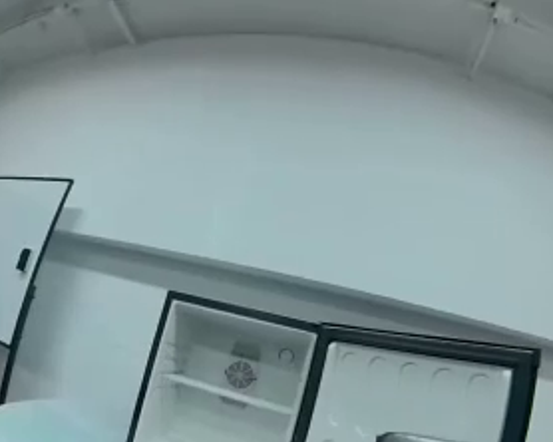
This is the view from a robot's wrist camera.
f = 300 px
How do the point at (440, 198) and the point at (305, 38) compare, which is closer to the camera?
point at (440, 198)
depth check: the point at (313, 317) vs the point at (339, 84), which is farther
point at (339, 84)
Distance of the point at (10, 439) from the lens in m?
0.44
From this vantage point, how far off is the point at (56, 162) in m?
1.68
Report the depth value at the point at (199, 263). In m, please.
1.40
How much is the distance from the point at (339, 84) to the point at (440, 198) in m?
0.86
